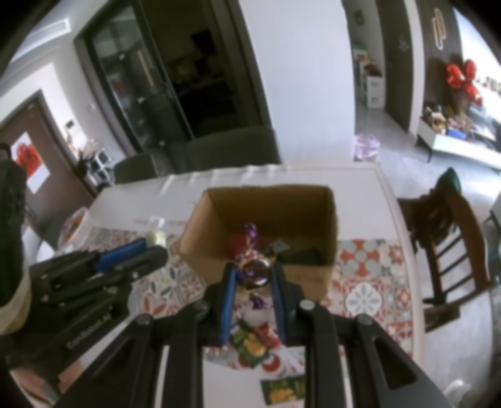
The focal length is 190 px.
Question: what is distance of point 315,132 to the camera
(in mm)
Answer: approximately 1236 millimeters

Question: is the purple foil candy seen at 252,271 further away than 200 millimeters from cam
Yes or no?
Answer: no

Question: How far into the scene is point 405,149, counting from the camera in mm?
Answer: approximately 1627 millimeters

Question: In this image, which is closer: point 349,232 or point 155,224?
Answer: point 349,232

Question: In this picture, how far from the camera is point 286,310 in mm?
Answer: approximately 73 millimeters

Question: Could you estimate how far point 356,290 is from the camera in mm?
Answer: approximately 311 millimeters

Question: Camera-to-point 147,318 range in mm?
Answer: approximately 63 millimeters

